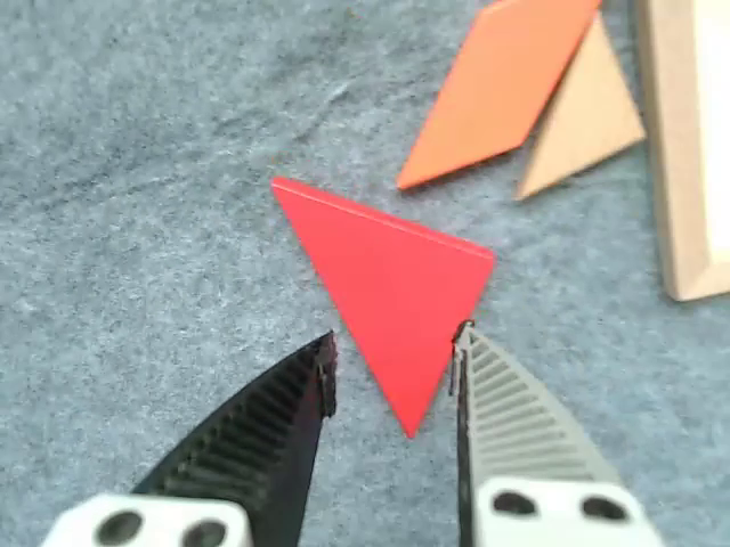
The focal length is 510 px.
(1) How far from the camera would you say pixel (356,115) is, in cm? Roughly is fine. Answer in JSON.
Solution: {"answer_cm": 14}
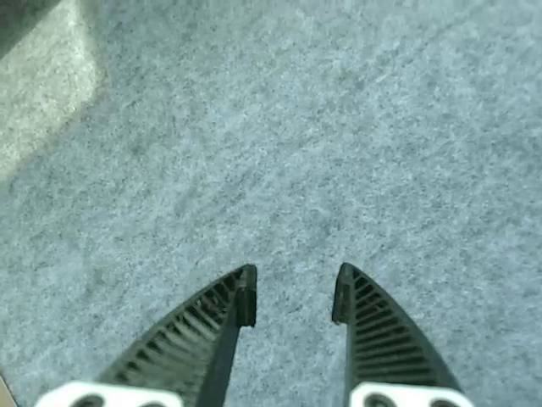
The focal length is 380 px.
(2) How far from the camera would you say pixel (487,14) is, in cm? Roughly is fine. Answer in JSON.
Solution: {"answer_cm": 17}
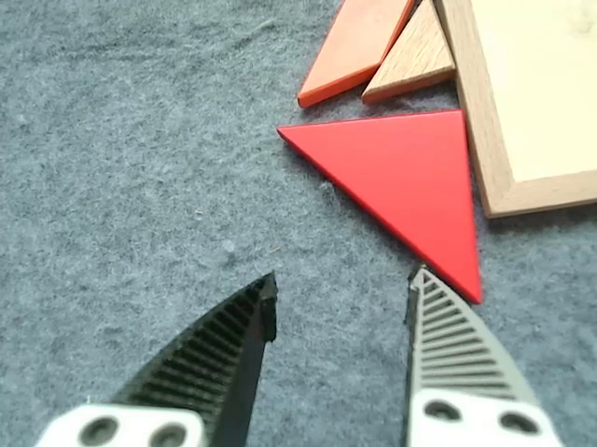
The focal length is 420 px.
(3) How far from the camera would you say pixel (123,345) is, in cm? Roughly is fine. Answer in JSON.
Solution: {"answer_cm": 17}
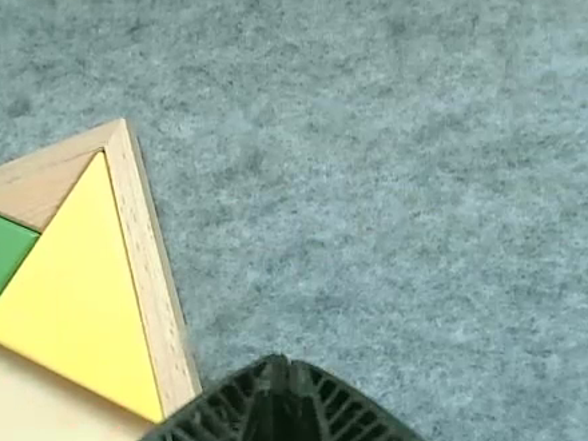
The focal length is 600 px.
(4) How far from the camera would you say pixel (545,414) is, in cm? Roughly is fine. Answer in JSON.
Solution: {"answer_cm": 15}
